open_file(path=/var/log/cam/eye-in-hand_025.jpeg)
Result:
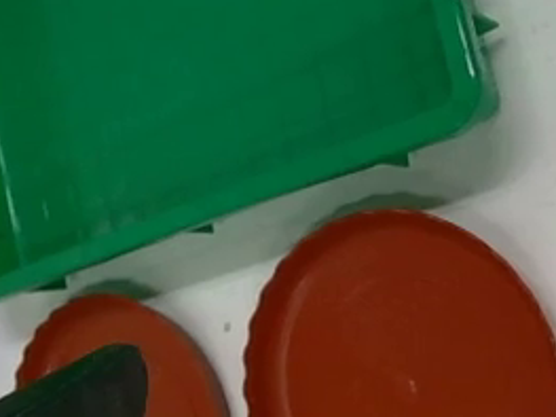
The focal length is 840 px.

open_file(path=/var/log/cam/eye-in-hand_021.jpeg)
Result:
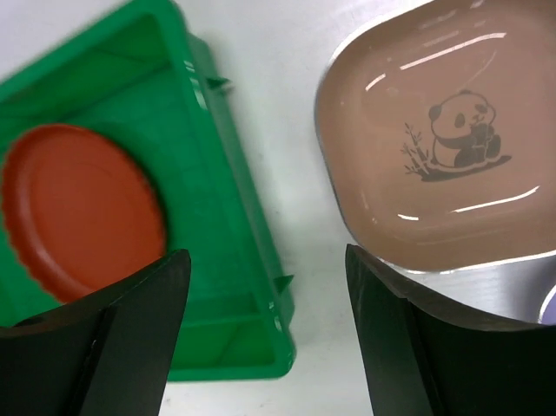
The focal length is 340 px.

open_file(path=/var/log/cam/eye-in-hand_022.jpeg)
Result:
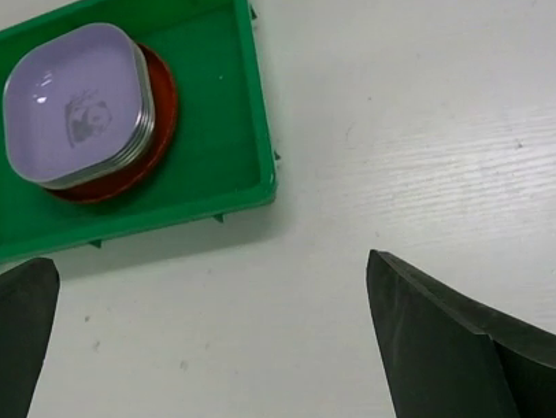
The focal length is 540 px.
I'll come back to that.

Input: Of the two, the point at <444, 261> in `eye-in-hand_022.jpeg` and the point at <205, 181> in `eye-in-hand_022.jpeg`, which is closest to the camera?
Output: That would be the point at <444, 261> in `eye-in-hand_022.jpeg`.
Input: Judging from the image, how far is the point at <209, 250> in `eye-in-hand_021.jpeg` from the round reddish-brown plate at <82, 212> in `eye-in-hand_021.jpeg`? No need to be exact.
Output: Roughly 13 cm.
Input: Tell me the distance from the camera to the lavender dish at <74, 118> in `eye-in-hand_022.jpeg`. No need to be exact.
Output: Estimated at 51 cm.
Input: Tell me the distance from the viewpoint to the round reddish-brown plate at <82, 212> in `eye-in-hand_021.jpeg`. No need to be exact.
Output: 31 cm, roughly.
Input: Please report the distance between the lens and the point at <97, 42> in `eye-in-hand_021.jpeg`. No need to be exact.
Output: Roughly 21 cm from the viewpoint.
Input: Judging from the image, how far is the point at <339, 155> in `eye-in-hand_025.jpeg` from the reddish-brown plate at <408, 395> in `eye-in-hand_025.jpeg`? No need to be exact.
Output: ~13 cm
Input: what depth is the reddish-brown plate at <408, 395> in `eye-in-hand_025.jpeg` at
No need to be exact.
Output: 39 cm or so.
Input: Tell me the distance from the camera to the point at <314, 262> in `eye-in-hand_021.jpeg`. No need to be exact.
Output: 26 cm.
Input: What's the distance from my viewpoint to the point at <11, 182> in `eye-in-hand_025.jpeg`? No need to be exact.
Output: I'd say 57 cm.
